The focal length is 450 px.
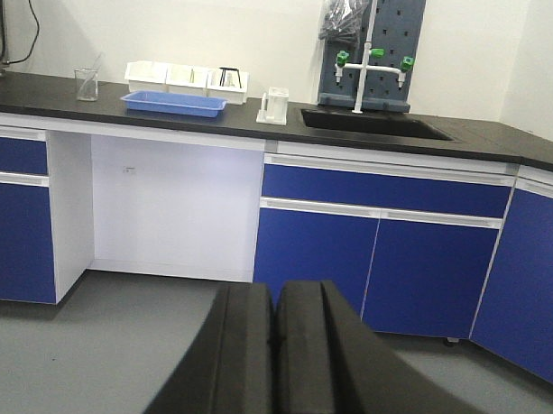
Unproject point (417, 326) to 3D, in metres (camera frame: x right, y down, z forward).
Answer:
(0.490, 0.415, 1.586)

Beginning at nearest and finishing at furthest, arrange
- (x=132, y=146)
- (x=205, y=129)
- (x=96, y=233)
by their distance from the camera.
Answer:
(x=205, y=129), (x=132, y=146), (x=96, y=233)

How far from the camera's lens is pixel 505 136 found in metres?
1.672

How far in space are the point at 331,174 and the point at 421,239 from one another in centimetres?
37.3

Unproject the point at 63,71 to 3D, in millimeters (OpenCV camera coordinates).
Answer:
(-947, -604, 1997)

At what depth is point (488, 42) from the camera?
6.317 feet

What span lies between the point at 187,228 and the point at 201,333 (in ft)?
5.932

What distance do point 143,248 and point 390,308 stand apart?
1.019 meters

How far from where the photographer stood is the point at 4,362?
140.1cm

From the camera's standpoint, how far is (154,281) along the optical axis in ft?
6.312

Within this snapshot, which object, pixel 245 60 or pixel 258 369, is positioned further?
pixel 245 60

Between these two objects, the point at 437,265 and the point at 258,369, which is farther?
the point at 437,265

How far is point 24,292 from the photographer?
155.5 centimetres

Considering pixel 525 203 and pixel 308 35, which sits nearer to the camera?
pixel 525 203

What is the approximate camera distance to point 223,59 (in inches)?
77.50

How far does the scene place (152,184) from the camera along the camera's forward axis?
1797 mm

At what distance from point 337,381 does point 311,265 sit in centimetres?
144.5

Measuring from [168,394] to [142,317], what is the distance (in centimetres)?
173.1

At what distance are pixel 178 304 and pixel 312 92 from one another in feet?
3.542

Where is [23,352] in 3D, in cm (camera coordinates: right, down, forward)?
(-80.3, 46.2, 144.9)

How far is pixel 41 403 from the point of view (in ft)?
4.153

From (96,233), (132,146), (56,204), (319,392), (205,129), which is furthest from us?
(96,233)

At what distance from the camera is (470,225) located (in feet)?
4.778
